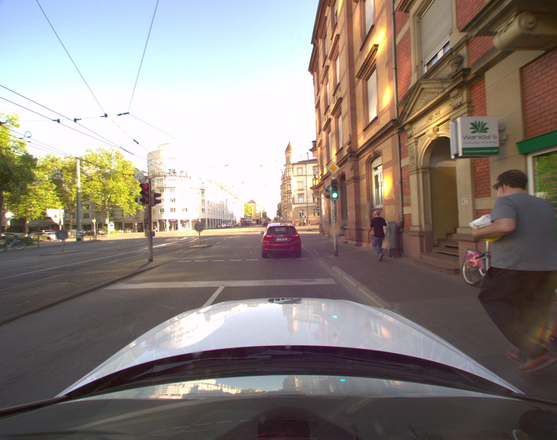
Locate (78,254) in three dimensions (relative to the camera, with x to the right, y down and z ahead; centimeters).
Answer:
(-1087, 190, 1112)

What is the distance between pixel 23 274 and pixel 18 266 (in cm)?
274

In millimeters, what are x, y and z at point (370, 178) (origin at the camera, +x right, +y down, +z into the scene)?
(4192, -1888, 9914)

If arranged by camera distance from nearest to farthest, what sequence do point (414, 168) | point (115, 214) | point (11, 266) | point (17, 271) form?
point (414, 168) < point (17, 271) < point (11, 266) < point (115, 214)

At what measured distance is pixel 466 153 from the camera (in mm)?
3819

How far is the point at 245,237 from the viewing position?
19.8 metres

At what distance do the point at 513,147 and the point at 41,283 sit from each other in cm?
1069

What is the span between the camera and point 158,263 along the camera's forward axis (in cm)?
766

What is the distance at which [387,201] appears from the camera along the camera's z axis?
8160 millimetres

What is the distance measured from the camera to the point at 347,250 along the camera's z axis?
9699 millimetres

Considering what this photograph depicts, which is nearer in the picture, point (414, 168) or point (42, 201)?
point (414, 168)

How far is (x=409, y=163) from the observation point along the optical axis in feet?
22.0

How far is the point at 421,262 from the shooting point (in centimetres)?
587

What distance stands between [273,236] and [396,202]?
15.5 ft

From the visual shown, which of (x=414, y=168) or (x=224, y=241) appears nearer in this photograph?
(x=414, y=168)

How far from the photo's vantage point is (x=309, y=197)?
58.7 metres

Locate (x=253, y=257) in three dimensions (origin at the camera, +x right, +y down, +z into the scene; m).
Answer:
(-1.25, 1.64, 8.94)

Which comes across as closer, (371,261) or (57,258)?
(371,261)

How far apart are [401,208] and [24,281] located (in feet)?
37.4

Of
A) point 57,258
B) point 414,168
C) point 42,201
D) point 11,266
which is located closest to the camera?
point 414,168

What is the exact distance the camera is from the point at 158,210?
59.0 meters

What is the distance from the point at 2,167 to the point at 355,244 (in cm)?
3012

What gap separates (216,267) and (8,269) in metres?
7.60
